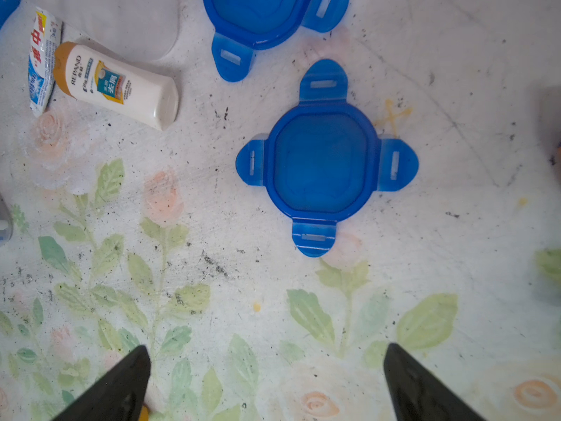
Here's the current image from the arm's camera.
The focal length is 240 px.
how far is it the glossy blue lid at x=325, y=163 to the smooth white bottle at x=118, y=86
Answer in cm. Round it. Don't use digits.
eighteen centimetres
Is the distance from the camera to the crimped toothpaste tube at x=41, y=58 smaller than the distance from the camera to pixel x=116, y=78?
nope
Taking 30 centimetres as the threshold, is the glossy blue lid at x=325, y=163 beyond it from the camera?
nope
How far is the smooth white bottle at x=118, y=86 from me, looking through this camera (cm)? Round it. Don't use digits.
nineteen centimetres
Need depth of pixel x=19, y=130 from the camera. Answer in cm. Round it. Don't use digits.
twenty-five centimetres
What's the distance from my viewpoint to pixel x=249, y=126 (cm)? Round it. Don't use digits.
twenty centimetres
